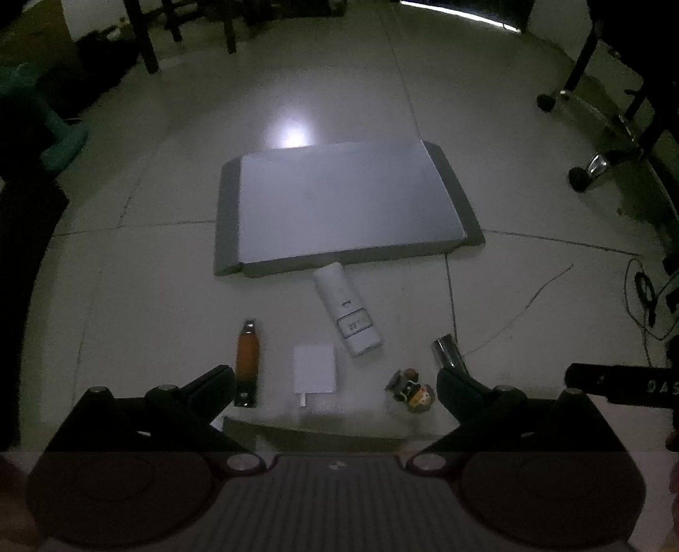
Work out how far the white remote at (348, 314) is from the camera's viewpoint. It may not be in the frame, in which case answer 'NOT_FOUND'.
42.0 cm
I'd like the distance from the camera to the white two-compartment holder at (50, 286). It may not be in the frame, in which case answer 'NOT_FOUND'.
NOT_FOUND
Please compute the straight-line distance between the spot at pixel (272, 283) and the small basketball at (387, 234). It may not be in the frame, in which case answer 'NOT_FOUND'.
NOT_FOUND
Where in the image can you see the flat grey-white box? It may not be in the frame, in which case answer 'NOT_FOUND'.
(340, 208)
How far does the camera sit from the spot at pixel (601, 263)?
49.1 cm
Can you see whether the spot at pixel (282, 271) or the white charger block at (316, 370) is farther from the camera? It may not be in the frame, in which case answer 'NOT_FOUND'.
the spot at pixel (282, 271)
